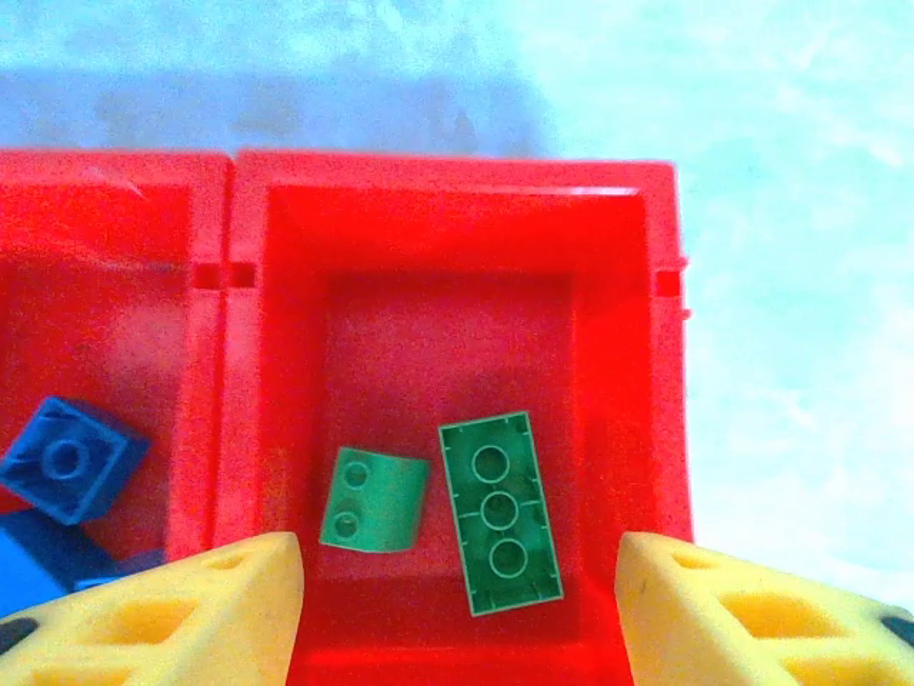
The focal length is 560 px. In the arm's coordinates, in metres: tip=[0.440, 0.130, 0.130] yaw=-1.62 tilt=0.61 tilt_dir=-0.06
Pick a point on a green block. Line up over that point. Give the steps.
Green block: pixel (490, 453)
Going straight down, the gripper lands at: (454, 498)
Offset right in the picture ≈ 0.012 m
Offset up in the picture ≈ 0.015 m
Picture right, in the arm's axes = (cos(yaw), sin(yaw)) = (cos(-1.62), sin(-1.62)) = (-0.049, -0.999)
Picture up, in the arm's axes = (-sin(yaw), cos(yaw)) = (0.999, -0.049)
Move = offset right × picture right + offset up × picture up = 0.012 × (-0.049, -0.999) + 0.015 × (0.999, -0.049) = (0.014, -0.013) m
New position = tip + move = (0.440, 0.130) + (0.014, -0.013) = (0.454, 0.117) m
Distance to move = √(0.014² + (-0.013)²) = 0.019 m
Lined up to begin with (within 0.02 m)? 0.019 < 0.02, so yes
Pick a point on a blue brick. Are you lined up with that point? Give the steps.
Blue brick: pixel (74, 458)
Going straight down, the gripper lands at: (454, 498)
Offset right in the picture ≈ -0.130 m
Offset up in the picture ≈ 0.013 m
Picture right, in the arm's axes = (cos(yaw), sin(yaw)) = (cos(-1.62), sin(-1.62)) = (-0.049, -0.999)
Picture up, in the arm's axes = (-sin(yaw), cos(yaw)) = (0.999, -0.049)
Move = offset right × picture right + offset up × picture up = -0.130 × (-0.049, -0.999) + 0.013 × (0.999, -0.049) = (0.019, 0.129) m
New position = tip + move = (0.440, 0.130) + (0.019, 0.129) = (0.459, 0.259) m
Distance to move = √(0.019² + 0.129²) = 0.130 m
Lined up (within 0.02 m)? 0.130 ≥ 0.02, so no
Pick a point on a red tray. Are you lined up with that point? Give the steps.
Red tray: pixel (410, 296)
Going straight down, the gripper lands at: (454, 498)
Offset right in the picture ≈ -0.017 m
Offset up in the picture ≈ 0.075 m
Picture right, in the arm's axes = (cos(yaw), sin(yaw)) = (cos(-1.62), sin(-1.62)) = (-0.049, -0.999)
Picture up, in the arm's axes = (-sin(yaw), cos(yaw)) = (0.999, -0.049)
Move = offset right × picture right + offset up × picture up = -0.017 × (-0.049, -0.999) + 0.075 × (0.999, -0.049) = (0.076, 0.013) m
New position = tip + move = (0.440, 0.130) + (0.076, 0.013) = (0.516, 0.143) m
Distance to move = √(0.076² + 0.013²) = 0.077 m
Lined up (within 0.02 m)? 0.077 ≥ 0.02, so no
